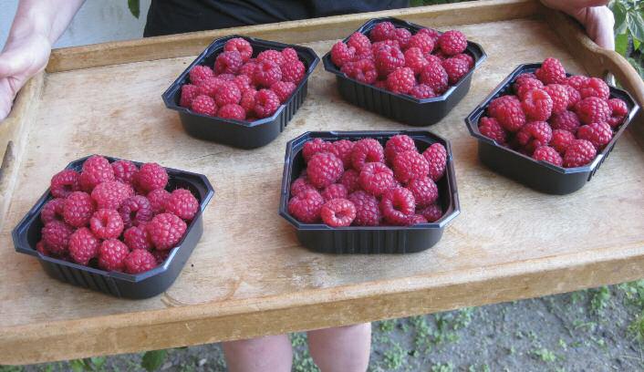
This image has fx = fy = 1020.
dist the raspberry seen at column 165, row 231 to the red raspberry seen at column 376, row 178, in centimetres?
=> 14.8 cm
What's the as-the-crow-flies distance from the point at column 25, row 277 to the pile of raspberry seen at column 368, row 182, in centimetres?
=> 24.3 cm
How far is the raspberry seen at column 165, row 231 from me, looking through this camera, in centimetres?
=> 66.8 cm
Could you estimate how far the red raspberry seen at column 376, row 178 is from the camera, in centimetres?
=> 70.0 cm
